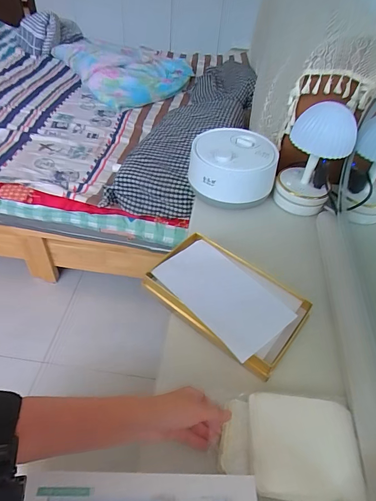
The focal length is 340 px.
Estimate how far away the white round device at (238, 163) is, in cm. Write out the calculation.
Endpoints: (188, 167), (277, 167)
Actual size ≈ 22.1 cm
Size in pixels = 277 − 188 = 89 px
Distance = focal length × actual size ÷ size in pixels = 340 × 22.1 ÷ 89 = 84.4 cm
